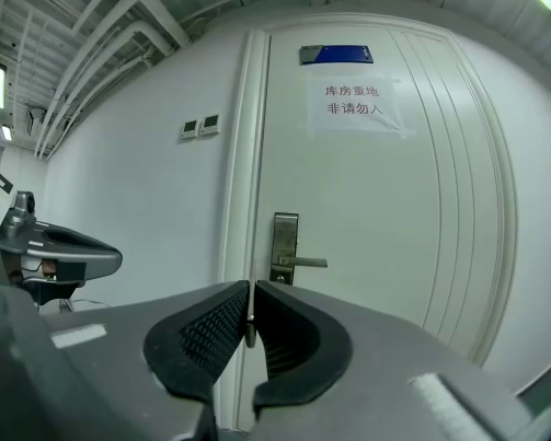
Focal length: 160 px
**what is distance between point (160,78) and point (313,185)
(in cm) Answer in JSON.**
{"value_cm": 114.9}

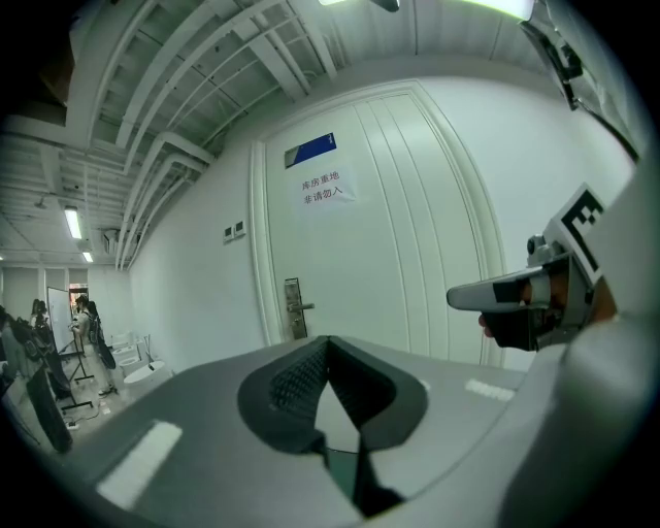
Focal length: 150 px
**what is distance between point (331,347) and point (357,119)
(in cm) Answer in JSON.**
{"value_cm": 95.0}

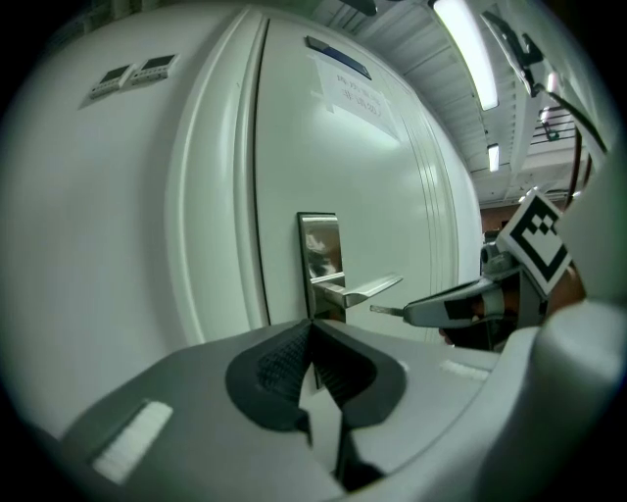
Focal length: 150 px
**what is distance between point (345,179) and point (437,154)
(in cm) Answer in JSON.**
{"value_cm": 83.1}

